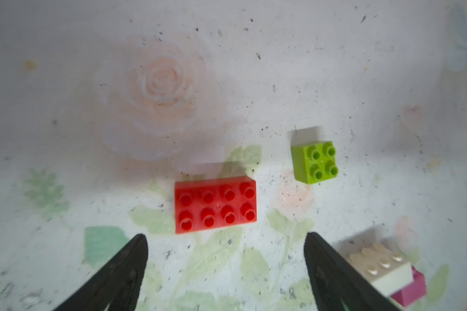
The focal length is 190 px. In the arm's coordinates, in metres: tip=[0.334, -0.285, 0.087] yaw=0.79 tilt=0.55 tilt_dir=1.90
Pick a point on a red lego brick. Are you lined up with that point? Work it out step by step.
Red lego brick: pixel (216, 203)
Where the gripper would land: (212, 212)
Error right in the image ≈ 0.004 m
Error up in the image ≈ 0.006 m
Image right, in the arm's axes = (cos(yaw), sin(yaw)) = (cos(0.79), sin(0.79)) = (0.704, 0.710)
Image up, in the arm's axes = (-sin(yaw), cos(yaw)) = (-0.710, 0.704)
Move = error right · image right + error up · image up = 0.004 · (0.704, 0.710) + 0.006 · (-0.710, 0.704) = (-0.001, 0.007) m
Goal = tip + move = (0.334, -0.285) + (-0.001, 0.007) = (0.333, -0.278) m
Length of the move = √((-0.001)² + 0.007²) = 0.007 m
Lined up (within 0.02 m)? 0.007 < 0.02, so yes
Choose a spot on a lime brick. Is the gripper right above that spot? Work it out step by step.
Lime brick: pixel (315, 168)
Where the gripper would land: (212, 212)
Error right in the image ≈ 0.093 m
Error up in the image ≈ 0.027 m
Image right, in the arm's axes = (cos(yaw), sin(yaw)) = (cos(0.79), sin(0.79)) = (0.704, 0.710)
Image up, in the arm's axes = (-sin(yaw), cos(yaw)) = (-0.710, 0.704)
Move = error right · image right + error up · image up = 0.093 · (0.704, 0.710) + 0.027 · (-0.710, 0.704) = (0.046, 0.085) m
Goal = tip + move = (0.334, -0.285) + (0.046, 0.085) = (0.380, -0.200) m
Length of the move = √(0.046² + 0.085²) = 0.097 m
Lined up (within 0.02 m)? 0.097 ≥ 0.02, so no
